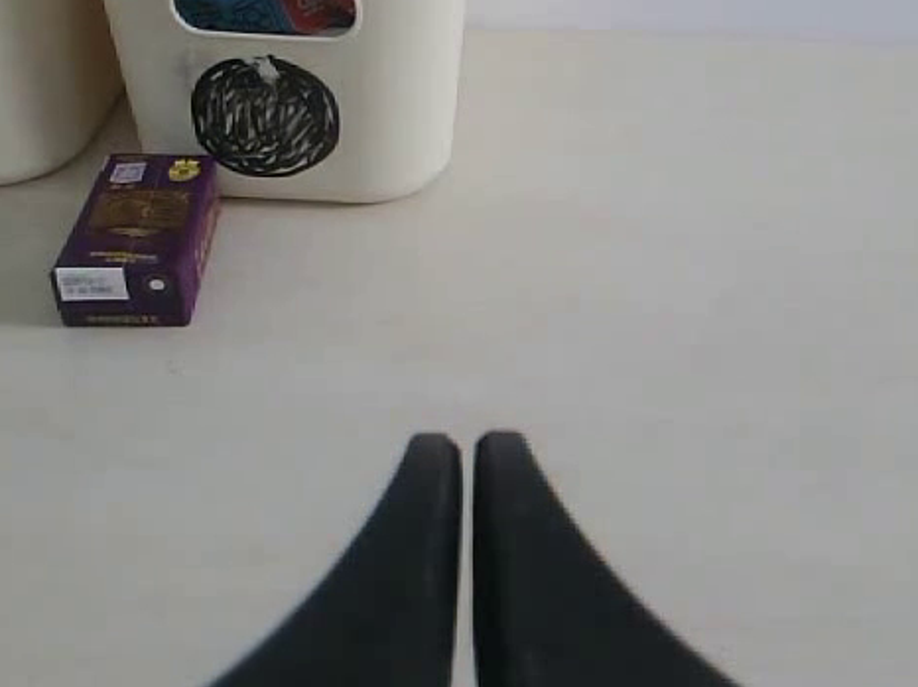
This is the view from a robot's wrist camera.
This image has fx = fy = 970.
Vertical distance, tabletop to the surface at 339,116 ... 2.1 inches.
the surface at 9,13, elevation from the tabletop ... 3.5 inches.
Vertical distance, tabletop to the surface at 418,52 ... 3.2 inches.
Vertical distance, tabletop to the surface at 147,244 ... 1.1 inches.
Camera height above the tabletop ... 10.4 inches.
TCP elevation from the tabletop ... 6.7 inches.
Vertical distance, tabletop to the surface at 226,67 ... 3.0 inches.
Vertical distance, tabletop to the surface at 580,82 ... 0.0 inches.
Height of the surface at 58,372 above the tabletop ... 0.0 inches.
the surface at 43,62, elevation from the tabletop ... 2.4 inches.
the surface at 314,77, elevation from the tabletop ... 2.8 inches.
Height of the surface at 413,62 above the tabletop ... 3.0 inches.
